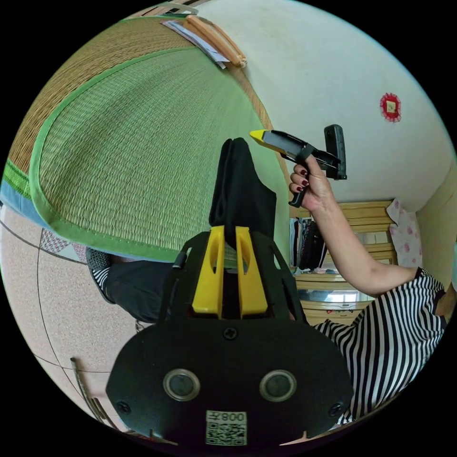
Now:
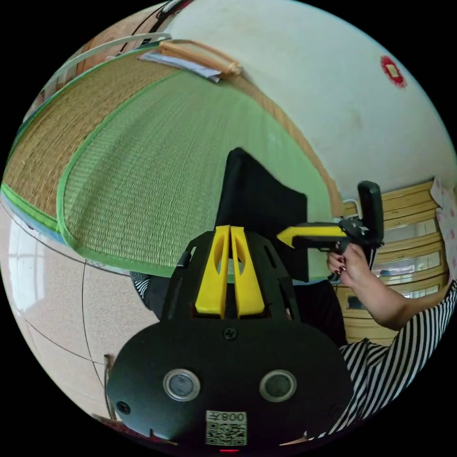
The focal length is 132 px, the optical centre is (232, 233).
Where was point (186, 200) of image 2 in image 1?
[188, 178]
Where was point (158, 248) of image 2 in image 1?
[159, 227]
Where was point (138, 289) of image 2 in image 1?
[97, 279]
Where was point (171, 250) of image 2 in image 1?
[172, 230]
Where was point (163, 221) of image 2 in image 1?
[165, 196]
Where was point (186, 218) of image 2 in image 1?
[187, 197]
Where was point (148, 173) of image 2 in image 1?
[154, 139]
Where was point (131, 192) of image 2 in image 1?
[133, 154]
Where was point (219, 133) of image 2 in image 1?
[218, 119]
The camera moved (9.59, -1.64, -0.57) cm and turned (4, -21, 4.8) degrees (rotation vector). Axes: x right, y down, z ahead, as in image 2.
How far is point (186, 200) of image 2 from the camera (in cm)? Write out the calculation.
Same point in image 1: (188, 178)
Lens distortion: too large to triangulate
Depth by eye ≈ 26.8 cm
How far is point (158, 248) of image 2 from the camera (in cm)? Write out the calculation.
Same point in image 1: (159, 227)
Lens distortion: too large to triangulate
Depth by eye ≈ 21.6 cm
